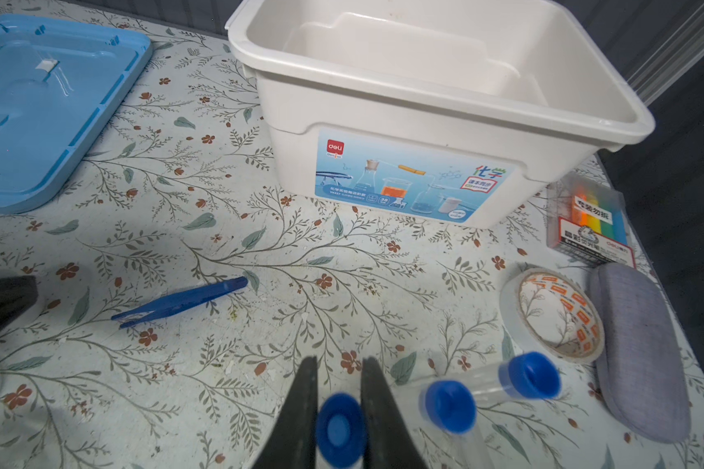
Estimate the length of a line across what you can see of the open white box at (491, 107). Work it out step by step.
True size ≈ 29.4 cm
Edge pixels: (238, 60), (645, 137)
Size in pixels = √((645 - 238)² + (137 - 60)²) = 414 px
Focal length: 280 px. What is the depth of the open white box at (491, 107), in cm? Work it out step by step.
Depth = focal length · true size / size in pixels = 280 · 29.4 / 414 = 19.9 cm
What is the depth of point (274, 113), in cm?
23.6
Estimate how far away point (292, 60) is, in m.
0.187
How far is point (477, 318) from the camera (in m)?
0.289
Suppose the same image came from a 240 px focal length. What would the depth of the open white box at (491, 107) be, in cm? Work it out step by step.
Depth = focal length · true size / size in pixels = 240 · 29.4 / 414 = 17.0 cm
